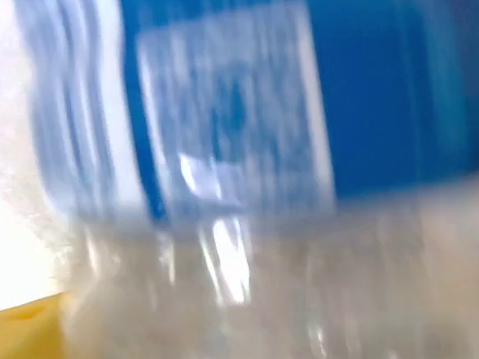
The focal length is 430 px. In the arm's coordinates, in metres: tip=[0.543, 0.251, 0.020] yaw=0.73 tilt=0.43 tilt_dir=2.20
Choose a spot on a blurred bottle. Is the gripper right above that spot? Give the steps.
Blurred bottle: pixel (304, 49)
Going straight down, the gripper lands at: (304, 306)
Error right in the image: about 0.000 m
Error up in the image: about 0.057 m
Image right, in the arm's axes = (cos(yaw), sin(yaw)) = (cos(0.73), sin(0.73)) = (0.745, 0.667)
Image up, in the arm's axes = (-sin(yaw), cos(yaw)) = (-0.667, 0.745)
Move = error right * image right + error up * image up = 0.000 * (0.745, 0.667) + 0.057 * (-0.667, 0.745) = (-0.038, 0.042) m
New position = tip + move = (0.543, 0.251) + (-0.038, 0.042) = (0.505, 0.293) m
Length of the move = sqrt((-0.038)^2 + 0.042^2) = 0.057 m
Lined up (within 0.02 m)? 0.057 >= 0.02, so no
